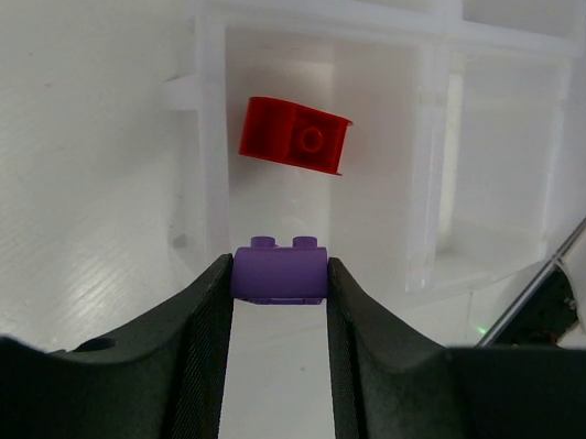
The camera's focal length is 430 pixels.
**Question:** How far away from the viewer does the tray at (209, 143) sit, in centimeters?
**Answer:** 17.2 centimeters

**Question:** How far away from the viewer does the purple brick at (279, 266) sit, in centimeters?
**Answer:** 13.6 centimeters

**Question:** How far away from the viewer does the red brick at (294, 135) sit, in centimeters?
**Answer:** 22.8 centimeters

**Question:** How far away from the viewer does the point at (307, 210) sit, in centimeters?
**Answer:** 28.5 centimeters

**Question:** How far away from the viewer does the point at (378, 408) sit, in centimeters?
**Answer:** 5.5 centimeters

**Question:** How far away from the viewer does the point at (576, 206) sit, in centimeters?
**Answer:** 44.6 centimeters

